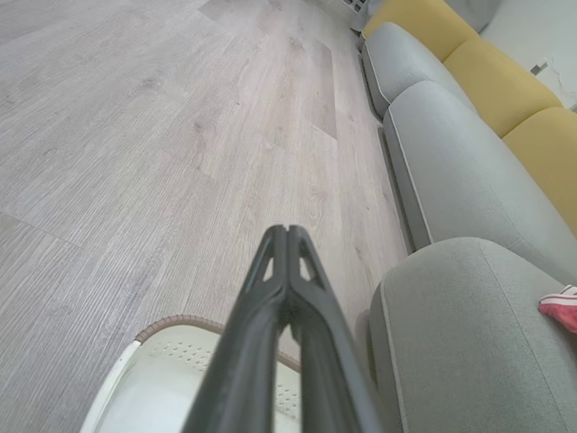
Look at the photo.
Prompt: Given the surface at (510, 42) and the surface at (395, 317), return the one farther from the camera.
Response: the surface at (510, 42)

Prompt: What depth does the camera see the surface at (323, 116) at?
Response: 1.48 m

Prompt: Next: the surface at (200, 3) or the surface at (503, 371), which is closer to the camera?
Response: the surface at (503, 371)

Prompt: Of the two, the surface at (161, 185) and the surface at (298, 83), which one is farther back?
Response: the surface at (298, 83)

Prompt: Find the real distance, not the image one, between the surface at (395, 317) and the surface at (510, 42).
Response: 3.02 m

